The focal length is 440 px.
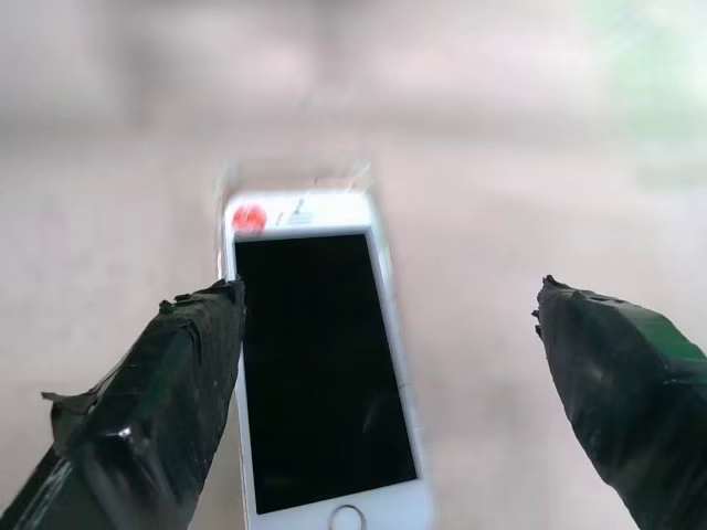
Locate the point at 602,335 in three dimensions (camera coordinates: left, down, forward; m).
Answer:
(-0.043, 0.012, 0.073)

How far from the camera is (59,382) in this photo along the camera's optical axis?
0.405 feet

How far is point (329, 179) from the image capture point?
162mm

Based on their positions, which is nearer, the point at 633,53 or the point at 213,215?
the point at 213,215

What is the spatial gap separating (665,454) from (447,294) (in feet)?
0.31

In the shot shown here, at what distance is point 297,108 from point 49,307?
0.11 metres

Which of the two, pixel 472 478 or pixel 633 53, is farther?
pixel 633 53

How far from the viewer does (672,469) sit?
0.06m

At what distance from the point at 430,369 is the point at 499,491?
40mm

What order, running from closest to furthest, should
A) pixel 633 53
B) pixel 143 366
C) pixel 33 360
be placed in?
pixel 143 366 → pixel 33 360 → pixel 633 53

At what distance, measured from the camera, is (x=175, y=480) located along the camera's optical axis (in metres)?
0.06

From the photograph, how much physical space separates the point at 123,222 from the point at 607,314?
0.14 meters

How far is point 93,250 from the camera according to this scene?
13.6 centimetres

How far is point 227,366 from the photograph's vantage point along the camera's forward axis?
0.08m

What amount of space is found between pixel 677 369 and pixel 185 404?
0.07 metres

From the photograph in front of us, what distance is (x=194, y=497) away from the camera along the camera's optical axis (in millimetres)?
70

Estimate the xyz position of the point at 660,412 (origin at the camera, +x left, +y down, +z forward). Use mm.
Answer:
(-44, 21, 61)

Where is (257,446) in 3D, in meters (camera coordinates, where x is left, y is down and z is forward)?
(0.026, 0.053, 0.126)

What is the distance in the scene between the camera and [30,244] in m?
0.13

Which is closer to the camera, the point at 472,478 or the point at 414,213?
the point at 472,478

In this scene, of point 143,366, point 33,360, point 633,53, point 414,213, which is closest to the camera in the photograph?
point 143,366

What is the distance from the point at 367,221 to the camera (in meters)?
0.16
